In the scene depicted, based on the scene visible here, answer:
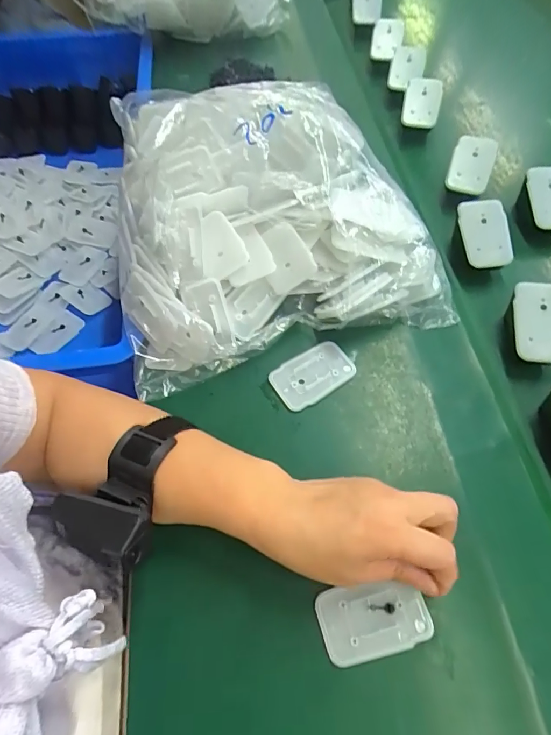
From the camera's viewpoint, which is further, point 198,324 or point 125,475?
point 198,324

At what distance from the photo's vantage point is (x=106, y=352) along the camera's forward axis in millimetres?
370

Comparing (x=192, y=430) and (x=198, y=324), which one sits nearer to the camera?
(x=192, y=430)

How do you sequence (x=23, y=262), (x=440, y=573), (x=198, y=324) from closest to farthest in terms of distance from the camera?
(x=440, y=573), (x=198, y=324), (x=23, y=262)

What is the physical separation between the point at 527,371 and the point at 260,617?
0.288 metres

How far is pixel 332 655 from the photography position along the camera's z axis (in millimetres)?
268

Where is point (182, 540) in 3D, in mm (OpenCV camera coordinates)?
(-65, 120, 293)

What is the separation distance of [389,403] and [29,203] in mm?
571

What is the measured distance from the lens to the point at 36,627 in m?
0.208

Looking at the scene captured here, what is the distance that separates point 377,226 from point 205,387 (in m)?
0.204

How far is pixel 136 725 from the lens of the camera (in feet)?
0.814

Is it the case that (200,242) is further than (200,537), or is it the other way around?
(200,242)

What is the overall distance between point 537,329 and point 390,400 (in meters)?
0.132

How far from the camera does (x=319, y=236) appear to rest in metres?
0.374

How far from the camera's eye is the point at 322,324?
36.8 cm

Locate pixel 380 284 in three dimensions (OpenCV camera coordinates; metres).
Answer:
(0.089, -0.071, 0.360)

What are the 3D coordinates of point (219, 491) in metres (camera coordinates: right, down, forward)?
(-0.036, 0.080, 0.271)

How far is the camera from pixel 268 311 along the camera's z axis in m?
0.366

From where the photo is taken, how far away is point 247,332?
359mm

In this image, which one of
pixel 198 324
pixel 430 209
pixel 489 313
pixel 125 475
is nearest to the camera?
pixel 125 475

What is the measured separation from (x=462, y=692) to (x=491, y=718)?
1.8 centimetres

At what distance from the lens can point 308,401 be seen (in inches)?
13.84

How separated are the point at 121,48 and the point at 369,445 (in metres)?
0.648
